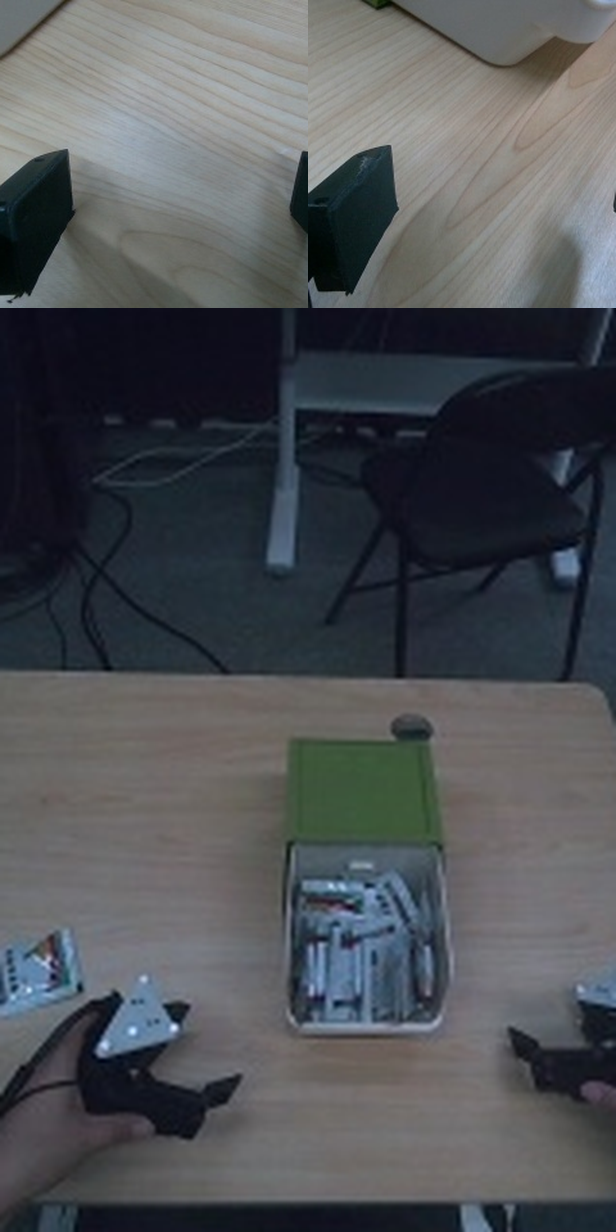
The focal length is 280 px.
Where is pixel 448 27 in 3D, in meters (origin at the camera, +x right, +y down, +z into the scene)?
(-0.008, -0.075, 0.167)

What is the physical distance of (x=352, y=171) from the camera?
7.8 centimetres

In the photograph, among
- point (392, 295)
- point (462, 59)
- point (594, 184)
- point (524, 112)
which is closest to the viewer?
point (392, 295)

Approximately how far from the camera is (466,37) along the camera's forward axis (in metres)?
0.16

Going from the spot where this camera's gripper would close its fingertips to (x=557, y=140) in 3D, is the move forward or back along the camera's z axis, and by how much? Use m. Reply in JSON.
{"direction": "forward", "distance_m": 0.024}

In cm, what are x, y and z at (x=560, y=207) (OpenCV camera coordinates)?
(4.2, 2.3, 11.7)

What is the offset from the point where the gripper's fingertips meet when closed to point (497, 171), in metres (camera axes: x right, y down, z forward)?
(-0.001, 0.000, 0.013)

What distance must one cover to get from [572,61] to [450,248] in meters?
0.14

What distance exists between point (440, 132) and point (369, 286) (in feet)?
0.23

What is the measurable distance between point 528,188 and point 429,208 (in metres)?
0.04

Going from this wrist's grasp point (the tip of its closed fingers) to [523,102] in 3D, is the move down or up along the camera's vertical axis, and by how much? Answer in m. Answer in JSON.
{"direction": "up", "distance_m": 0.036}

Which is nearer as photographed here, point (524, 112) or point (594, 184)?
point (594, 184)

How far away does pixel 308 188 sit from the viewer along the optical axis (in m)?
0.12

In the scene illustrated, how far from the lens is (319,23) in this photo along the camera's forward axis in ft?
0.59

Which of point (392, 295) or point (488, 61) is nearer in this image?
point (392, 295)

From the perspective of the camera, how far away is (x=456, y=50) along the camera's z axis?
172 mm

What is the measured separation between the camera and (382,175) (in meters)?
0.09

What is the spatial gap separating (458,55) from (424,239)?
11.2 cm

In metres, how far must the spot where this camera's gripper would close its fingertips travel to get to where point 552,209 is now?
0.03

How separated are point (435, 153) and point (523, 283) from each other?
0.07 m

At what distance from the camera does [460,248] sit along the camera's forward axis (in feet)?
0.35

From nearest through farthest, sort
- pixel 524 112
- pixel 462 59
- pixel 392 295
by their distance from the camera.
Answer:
1. pixel 392 295
2. pixel 524 112
3. pixel 462 59

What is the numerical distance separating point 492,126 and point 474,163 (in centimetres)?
2.4

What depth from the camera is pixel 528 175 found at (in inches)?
4.93

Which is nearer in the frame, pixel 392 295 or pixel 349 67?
pixel 392 295

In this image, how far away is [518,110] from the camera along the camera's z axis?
0.15 metres

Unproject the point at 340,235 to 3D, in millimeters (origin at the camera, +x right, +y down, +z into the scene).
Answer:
(-28, 19, 66)
